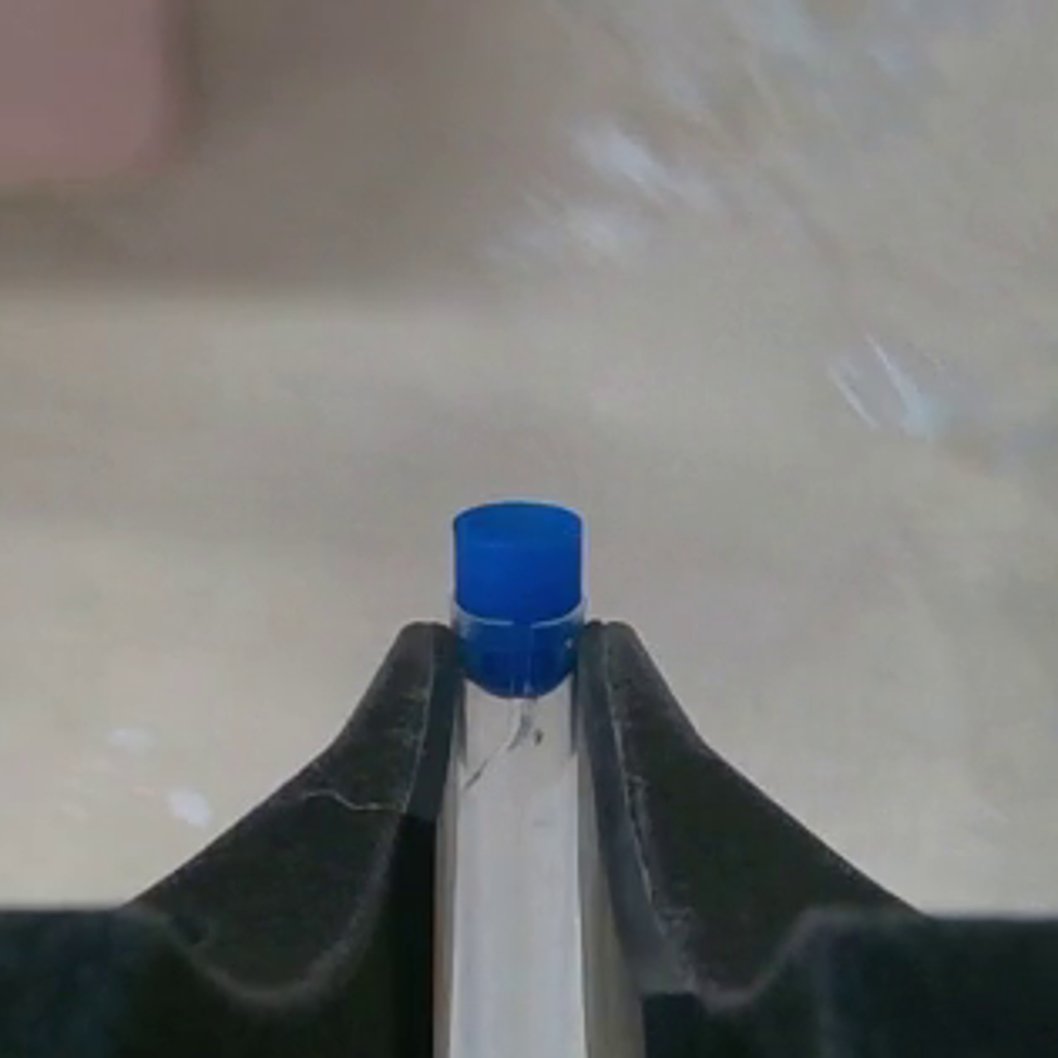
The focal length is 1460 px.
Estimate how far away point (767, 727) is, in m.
0.284
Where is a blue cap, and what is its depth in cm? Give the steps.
Pixel: (515, 539)
Endpoints: (518, 502), (518, 696)
Span in pixels = 696 - 502 = 194 px
Physical span ≈ 1.9 cm
Distance from the camera = focal length * physical span / span in pixels = 1460 * 1.9 / 194 = 14.3 cm
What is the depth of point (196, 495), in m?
0.331
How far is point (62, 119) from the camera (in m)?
0.284
